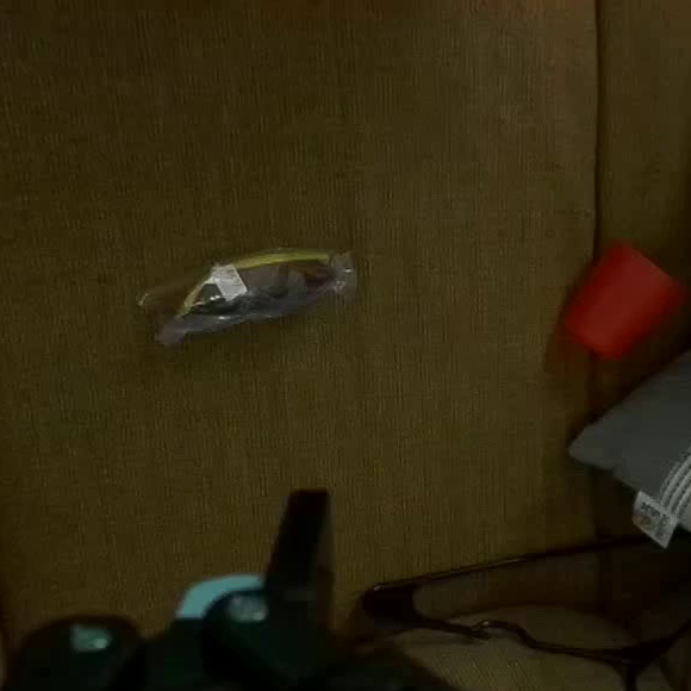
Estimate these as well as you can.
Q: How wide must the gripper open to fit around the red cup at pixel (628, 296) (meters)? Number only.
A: 0.084
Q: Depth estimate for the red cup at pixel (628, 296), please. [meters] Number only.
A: 0.712
